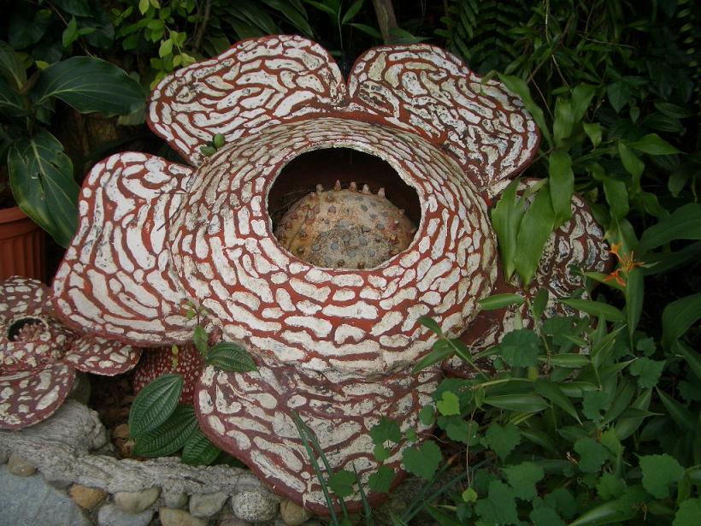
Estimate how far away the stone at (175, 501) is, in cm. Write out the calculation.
Edges: (163, 499), (188, 500)
Physical span ≈ 5.0 cm
Apparent span = √((188 - 163)² + (500 - 499)²) = 25 px
Focal length ≈ 710 px
Distance from the camera = focal length × physical span / apparent span = 710 × 5.0 / 25 = 142.0 cm
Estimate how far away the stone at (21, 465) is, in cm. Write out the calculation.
Edges: (8, 459), (35, 473)
Physical span ≈ 6.1 cm
Apparent span = √((35 - 8)² + (473 - 459)²) = 30 px
Distance from the camera = focal length × physical span / apparent span = 710 × 6.1 / 30 = 144.4 cm
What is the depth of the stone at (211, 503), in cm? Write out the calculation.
Edges: (189, 502), (227, 498)
Physical span ≈ 7.9 cm
Apparent span = √((227 - 189)² + (502 - 498)²) = 38 px
Distance from the camera = focal length × physical span / apparent span = 710 × 7.9 / 38 = 147.6 cm
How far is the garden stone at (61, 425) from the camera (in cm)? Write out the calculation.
Edges: (0, 430), (106, 435)
Physical span ≈ 23.1 cm
Apparent span = √((106 - 0)² + (435 - 430)²) = 106 px
Distance from the camera = focal length × physical span / apparent span = 710 × 23.1 / 106 = 154.7 cm
